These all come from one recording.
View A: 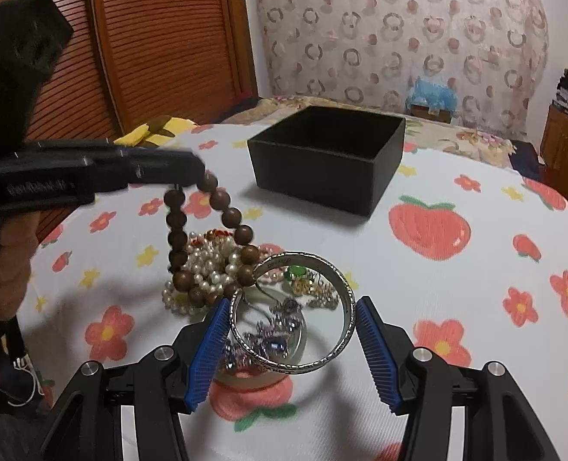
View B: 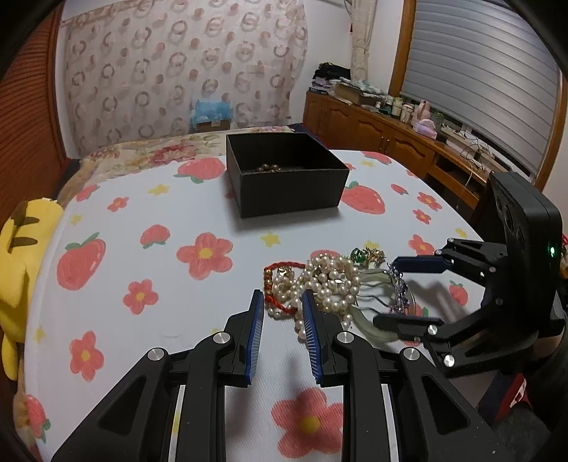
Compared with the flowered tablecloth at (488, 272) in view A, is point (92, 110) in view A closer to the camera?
No.

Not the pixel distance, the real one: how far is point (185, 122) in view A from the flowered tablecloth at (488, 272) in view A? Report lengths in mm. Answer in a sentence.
The 3D distance between point (185, 122) in view A and the flowered tablecloth at (488, 272) in view A comes to 840 millimeters.

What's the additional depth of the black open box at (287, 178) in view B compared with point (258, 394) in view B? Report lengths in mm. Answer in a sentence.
Behind point (258, 394) in view B, at a greater camera distance, sits the black open box at (287, 178) in view B, by 99 millimeters.

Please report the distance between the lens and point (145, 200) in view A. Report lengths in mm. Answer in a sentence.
Seen from the camera, point (145, 200) in view A lies at a depth of 309 millimeters.

